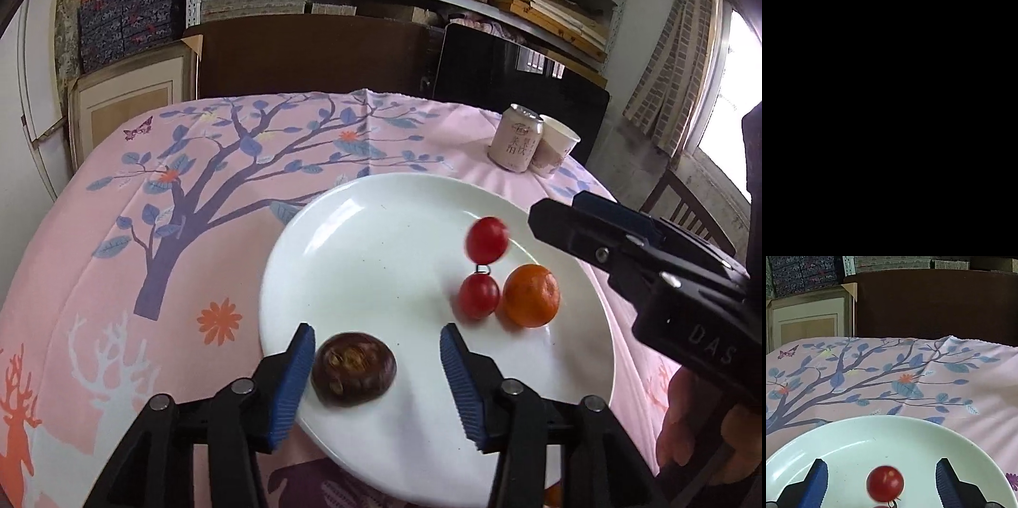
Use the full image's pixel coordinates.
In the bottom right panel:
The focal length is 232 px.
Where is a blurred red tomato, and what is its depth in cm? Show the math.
Location: (884, 483)
Edge pixels: (866, 484), (904, 484)
Span in pixels = 904 - 866 = 38 px
True span: about 2.9 cm
Distance from the camera = focal length * true span / span in pixels = 232 * 2.9 / 38 = 17.7 cm
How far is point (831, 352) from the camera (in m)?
0.526
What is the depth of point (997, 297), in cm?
86.2
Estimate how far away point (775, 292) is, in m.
1.349
